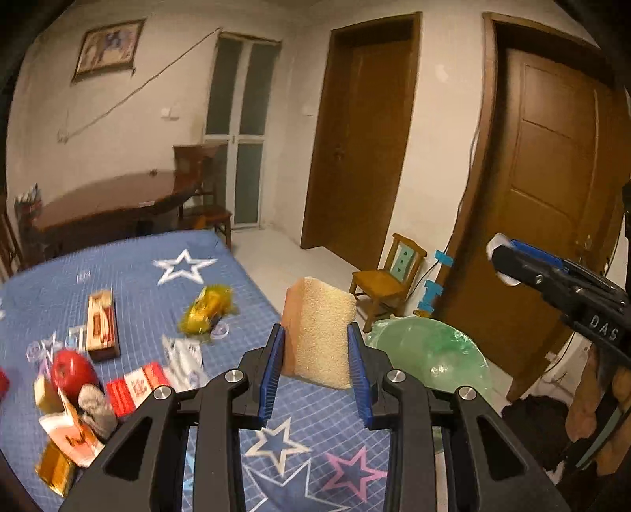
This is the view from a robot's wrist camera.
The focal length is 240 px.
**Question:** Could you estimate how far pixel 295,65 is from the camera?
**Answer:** 67.1 inches

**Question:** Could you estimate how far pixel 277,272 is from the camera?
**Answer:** 70.5 inches

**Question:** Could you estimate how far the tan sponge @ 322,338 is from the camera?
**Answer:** 4.1 inches

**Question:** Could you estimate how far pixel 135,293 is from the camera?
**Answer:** 14.0 inches

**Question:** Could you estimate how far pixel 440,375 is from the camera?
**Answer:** 15.9 inches

